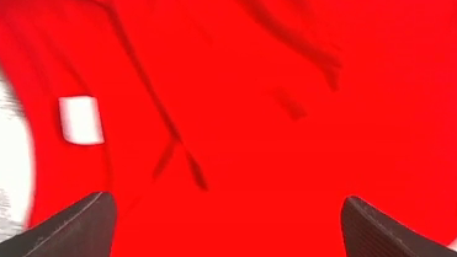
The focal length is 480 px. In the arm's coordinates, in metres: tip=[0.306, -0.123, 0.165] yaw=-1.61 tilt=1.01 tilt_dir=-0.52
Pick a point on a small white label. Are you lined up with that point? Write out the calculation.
Small white label: at (80, 117)
Spot straight below the gripper: (70, 170)
Gap right in the picture: about 0.003 m
Gap up in the picture: about 0.029 m
Picture right, in the arm's axes = (cos(yaw), sin(yaw)) = (cos(-1.61), sin(-1.61)) = (-0.039, -0.999)
Picture up, in the arm's axes = (-sin(yaw), cos(yaw)) = (0.999, -0.039)
Move = gap right * picture right + gap up * picture up = 0.003 * (-0.039, -0.999) + 0.029 * (0.999, -0.039) = (0.029, -0.004) m
Target = tip + move = (0.306, -0.123) + (0.029, -0.004) = (0.335, -0.127) m
Length of the move = sqrt(0.029^2 + (-0.004)^2) = 0.029 m
Lined up (within 0.02 m)? 0.029 >= 0.02, so no
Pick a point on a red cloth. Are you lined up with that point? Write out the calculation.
Red cloth: at (299, 27)
Spot straight below the gripper: (70, 170)
Gap right in the picture: about 0.166 m
Gap up in the picture: about 0.099 m
Picture right, in the arm's axes = (cos(yaw), sin(yaw)) = (cos(-1.61), sin(-1.61)) = (-0.039, -0.999)
Picture up, in the arm's axes = (-sin(yaw), cos(yaw)) = (0.999, -0.039)
Move = gap right * picture right + gap up * picture up = 0.166 * (-0.039, -0.999) + 0.099 * (0.999, -0.039) = (0.092, -0.170) m
Target = tip + move = (0.306, -0.123) + (0.092, -0.170) = (0.398, -0.293) m
Length of the move = sqrt(0.092^2 + (-0.170)^2) = 0.193 m
Lined up (within 0.02 m)? 0.193 >= 0.02, so no
